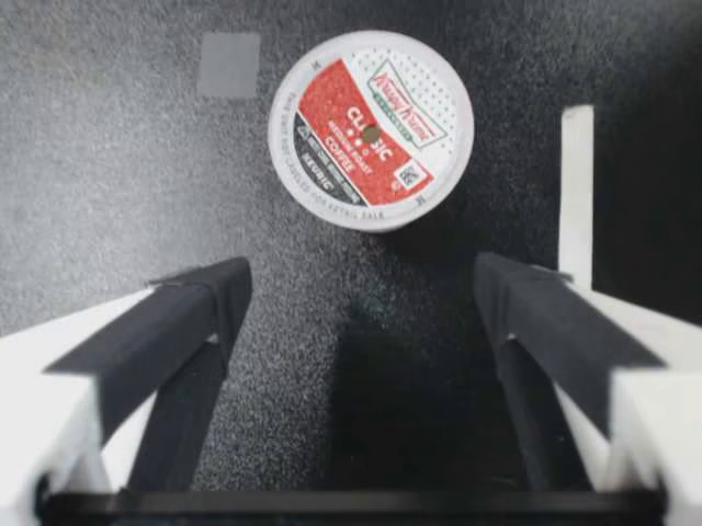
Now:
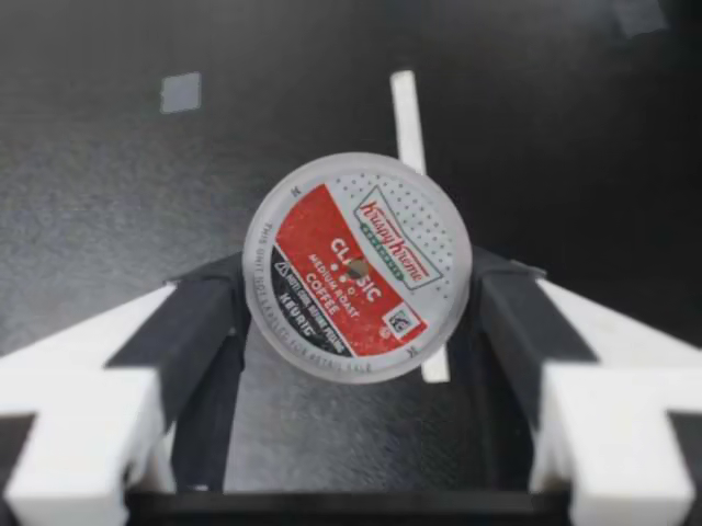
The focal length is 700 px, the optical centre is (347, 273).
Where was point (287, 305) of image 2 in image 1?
moved
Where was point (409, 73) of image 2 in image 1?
[593, 113]
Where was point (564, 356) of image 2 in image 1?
on the gripper
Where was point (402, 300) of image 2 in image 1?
moved
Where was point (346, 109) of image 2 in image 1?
[487, 155]
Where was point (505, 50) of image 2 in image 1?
out of view
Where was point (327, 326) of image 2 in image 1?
moved
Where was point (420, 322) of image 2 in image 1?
moved
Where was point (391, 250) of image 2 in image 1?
moved
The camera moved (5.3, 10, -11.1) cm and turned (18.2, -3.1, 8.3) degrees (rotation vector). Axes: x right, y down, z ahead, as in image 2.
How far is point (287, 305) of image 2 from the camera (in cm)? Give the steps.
Match in image 1: it moved, so can't triangulate
Estimated depth: about 11.8 cm
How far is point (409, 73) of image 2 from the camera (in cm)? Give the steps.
Match in image 1: (593, 113)
Lens distortion: small
Without the rotation = (593, 113) rotated by (-18.2, 3.1, -8.3) degrees = (619, 300)
Shift in y = 300 - 73 = 227 px
Pixels from centre = 300 - 273 = 27 px
Depth = (focal length * move down - pixels from centre * move ahead) / shift = (700 * 10 - 27 * (-11.1)) / 227 = (7000 - (-299.7)) / 227 = 7299.7 / 227 = 32.2 cm
